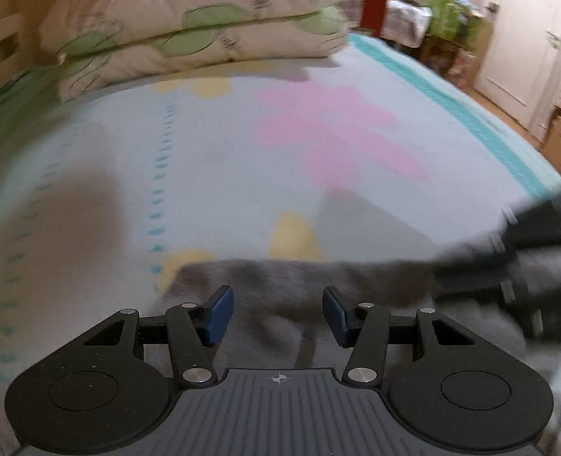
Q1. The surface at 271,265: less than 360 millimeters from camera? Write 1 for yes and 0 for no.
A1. 1

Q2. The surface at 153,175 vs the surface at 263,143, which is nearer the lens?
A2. The surface at 153,175.

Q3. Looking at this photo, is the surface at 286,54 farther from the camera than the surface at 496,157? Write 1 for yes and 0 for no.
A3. 1

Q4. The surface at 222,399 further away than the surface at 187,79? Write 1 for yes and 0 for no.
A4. 0

